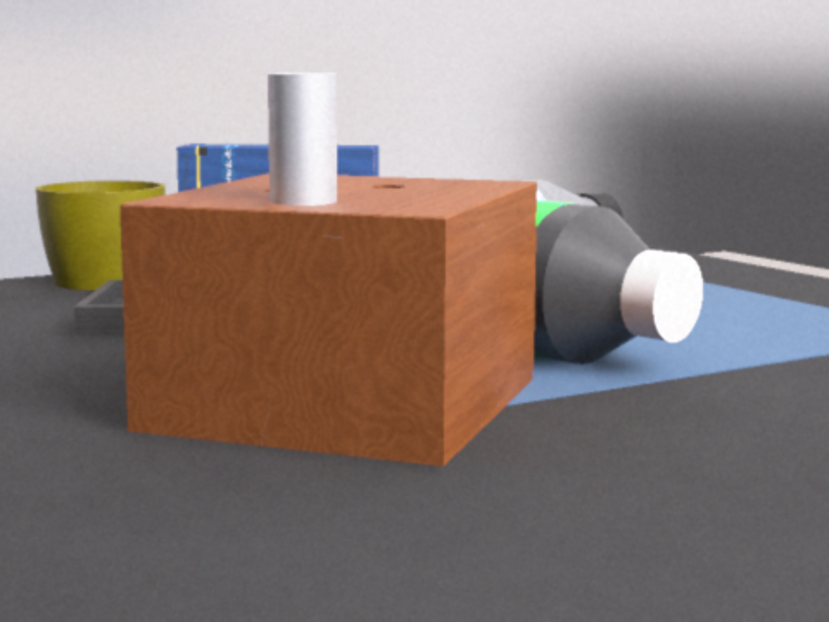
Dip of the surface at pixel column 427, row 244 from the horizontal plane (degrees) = 90 deg
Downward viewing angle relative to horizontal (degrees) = 11 deg
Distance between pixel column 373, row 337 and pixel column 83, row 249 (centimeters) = 29.6 cm
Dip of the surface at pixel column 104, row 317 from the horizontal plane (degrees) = 90 deg
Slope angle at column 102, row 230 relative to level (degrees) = 84 deg
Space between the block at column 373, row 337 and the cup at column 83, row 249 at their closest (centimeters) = 16.0 cm
